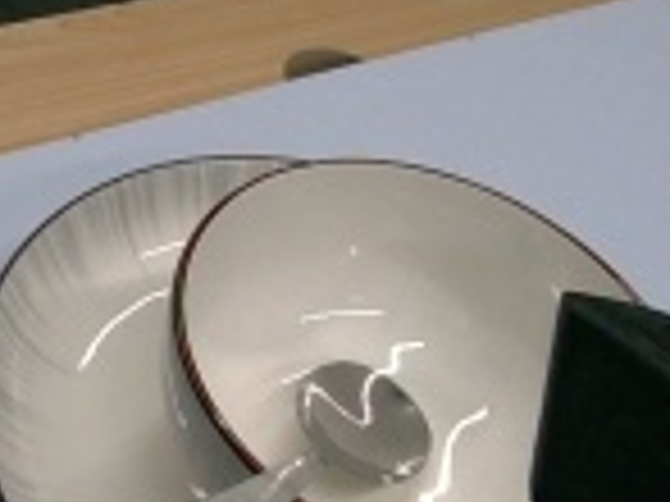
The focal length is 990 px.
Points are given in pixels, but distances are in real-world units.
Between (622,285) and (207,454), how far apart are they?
0.116 m

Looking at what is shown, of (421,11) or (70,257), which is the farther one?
(421,11)

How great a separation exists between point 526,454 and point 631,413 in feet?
0.570

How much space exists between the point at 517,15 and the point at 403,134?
17.3cm

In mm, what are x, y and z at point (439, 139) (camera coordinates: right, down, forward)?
(38, -43, 409)

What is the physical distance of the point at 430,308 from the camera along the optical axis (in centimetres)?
27.1

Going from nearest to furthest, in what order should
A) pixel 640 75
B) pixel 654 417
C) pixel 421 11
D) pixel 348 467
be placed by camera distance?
pixel 654 417, pixel 348 467, pixel 640 75, pixel 421 11

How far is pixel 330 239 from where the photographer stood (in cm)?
26.0

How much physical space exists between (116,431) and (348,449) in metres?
0.061

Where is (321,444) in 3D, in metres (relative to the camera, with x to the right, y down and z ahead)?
(-0.004, 0.048, 0.249)

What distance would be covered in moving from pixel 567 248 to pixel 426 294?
0.115 ft

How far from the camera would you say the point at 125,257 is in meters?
0.291

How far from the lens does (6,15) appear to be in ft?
5.014

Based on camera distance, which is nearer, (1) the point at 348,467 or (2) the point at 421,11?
(1) the point at 348,467

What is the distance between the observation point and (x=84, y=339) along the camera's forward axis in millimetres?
271

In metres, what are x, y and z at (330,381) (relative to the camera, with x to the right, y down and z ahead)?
(-0.002, 0.033, 0.260)

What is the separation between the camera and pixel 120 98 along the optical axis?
1.335ft

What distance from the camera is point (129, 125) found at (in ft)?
1.183

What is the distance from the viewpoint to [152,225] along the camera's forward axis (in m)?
0.300

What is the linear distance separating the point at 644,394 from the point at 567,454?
0.54 inches

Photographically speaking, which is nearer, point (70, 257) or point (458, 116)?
point (70, 257)

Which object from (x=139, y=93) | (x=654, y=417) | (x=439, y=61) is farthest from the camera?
(x=439, y=61)

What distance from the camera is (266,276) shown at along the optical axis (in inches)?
9.89
